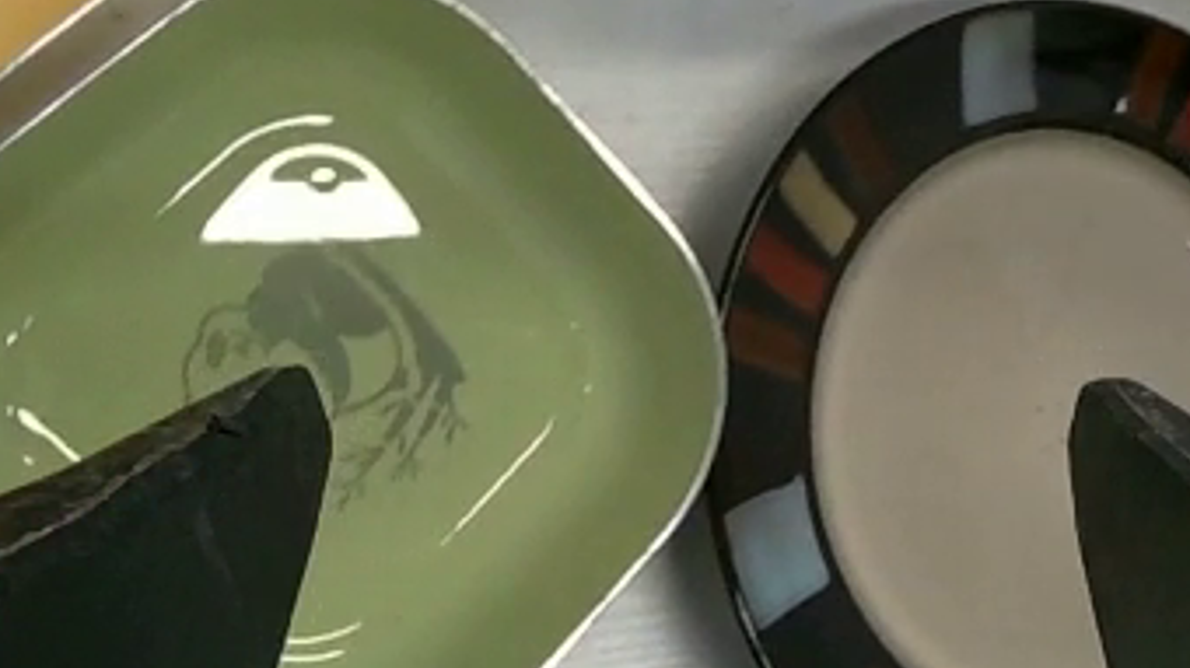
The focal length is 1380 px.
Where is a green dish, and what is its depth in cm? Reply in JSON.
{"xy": [320, 176], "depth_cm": 29.8}
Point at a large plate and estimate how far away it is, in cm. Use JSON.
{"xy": [918, 620], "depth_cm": 33.6}
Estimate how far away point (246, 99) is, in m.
0.289
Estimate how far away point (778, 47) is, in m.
0.351
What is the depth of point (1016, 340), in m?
0.359
